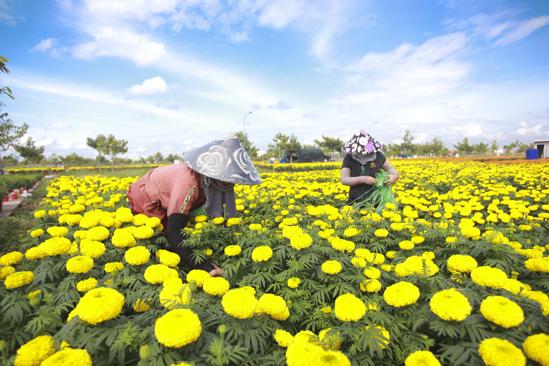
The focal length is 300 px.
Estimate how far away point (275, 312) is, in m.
1.072
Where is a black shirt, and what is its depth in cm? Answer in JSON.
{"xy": [357, 172], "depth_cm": 278.7}
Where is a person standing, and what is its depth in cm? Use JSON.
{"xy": [364, 167], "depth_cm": 278.9}
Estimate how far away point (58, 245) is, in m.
1.264
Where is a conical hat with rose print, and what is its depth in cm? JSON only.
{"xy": [224, 161], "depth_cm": 180.9}
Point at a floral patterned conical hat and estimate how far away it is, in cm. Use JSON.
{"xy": [362, 147], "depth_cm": 269.0}
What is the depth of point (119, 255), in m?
1.407
